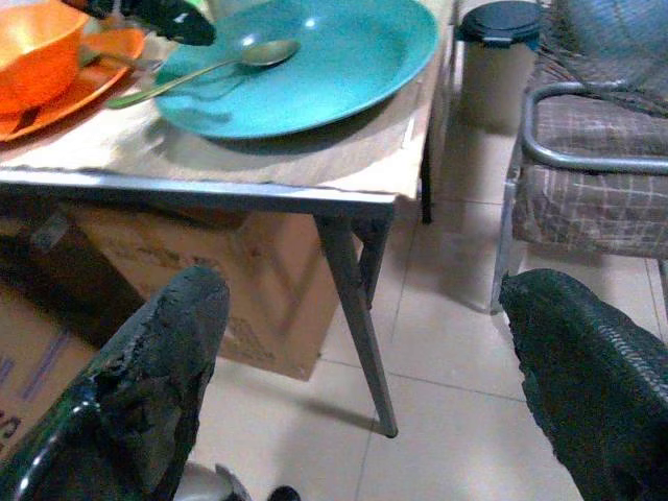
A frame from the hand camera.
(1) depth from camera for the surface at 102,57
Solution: 44.0 centimeters
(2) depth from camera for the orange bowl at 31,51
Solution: 36.9 centimeters
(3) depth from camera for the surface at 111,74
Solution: 41.9 centimeters
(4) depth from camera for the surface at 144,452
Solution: 6.4 centimeters
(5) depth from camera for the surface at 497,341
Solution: 87.2 centimeters
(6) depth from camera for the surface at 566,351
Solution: 7.4 centimeters
